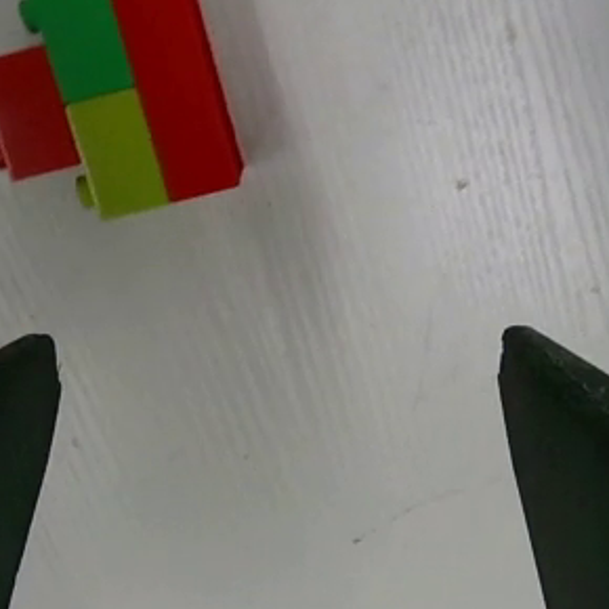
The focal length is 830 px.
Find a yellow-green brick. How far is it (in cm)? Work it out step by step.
Pixel: (108, 124)
Edges: (99, 98), (128, 212)
Apparent span = sqrt((128 - 99)**2 + (212 - 98)**2) = 118 px
Physical span ~ 3.0 cm
Distance = focal length * physical span / apparent span = 830 * 3.0 / 118 = 21.1 cm
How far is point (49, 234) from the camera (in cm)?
25.3
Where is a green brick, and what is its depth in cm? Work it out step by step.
Pixel: (66, 7)
Edges: (45, 44), (115, 22)
Apparent span = sqrt((115 - 45)**2 + (44 - 22)**2) = 73 px
Physical span ~ 1.8 cm
Distance = focal length * physical span / apparent span = 830 * 1.8 / 73 = 20.5 cm
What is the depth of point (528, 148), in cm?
25.2
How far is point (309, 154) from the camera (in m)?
0.25
